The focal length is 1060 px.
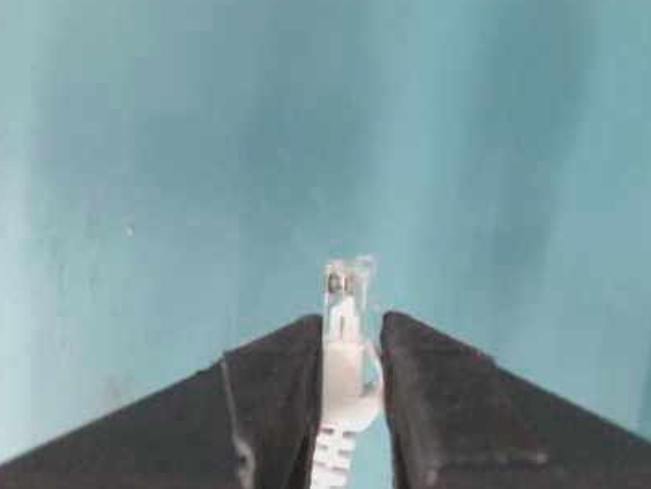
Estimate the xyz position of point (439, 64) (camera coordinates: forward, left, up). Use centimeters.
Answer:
(20.9, -2.2, 3.5)

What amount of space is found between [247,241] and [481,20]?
63 millimetres

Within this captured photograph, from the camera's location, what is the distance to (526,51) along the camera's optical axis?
0.208 m

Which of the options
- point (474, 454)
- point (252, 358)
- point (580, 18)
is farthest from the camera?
point (580, 18)

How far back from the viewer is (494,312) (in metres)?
0.213

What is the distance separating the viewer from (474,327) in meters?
0.214

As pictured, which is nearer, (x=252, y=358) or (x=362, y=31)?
(x=252, y=358)

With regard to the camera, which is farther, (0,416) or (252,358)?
(0,416)

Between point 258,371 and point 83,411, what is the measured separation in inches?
4.57

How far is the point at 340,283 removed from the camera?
0.163 meters

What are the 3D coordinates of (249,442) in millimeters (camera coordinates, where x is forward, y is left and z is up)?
(91, 7, -17)

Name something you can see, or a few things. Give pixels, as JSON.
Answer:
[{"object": "cable", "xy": [344, 390]}]

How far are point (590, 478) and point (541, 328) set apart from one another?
0.131 metres

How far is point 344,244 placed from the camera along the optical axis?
0.213 meters

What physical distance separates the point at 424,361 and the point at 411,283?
0.314 feet

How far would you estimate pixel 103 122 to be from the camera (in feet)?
0.695

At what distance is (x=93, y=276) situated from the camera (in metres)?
0.215

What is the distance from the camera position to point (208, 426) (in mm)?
95
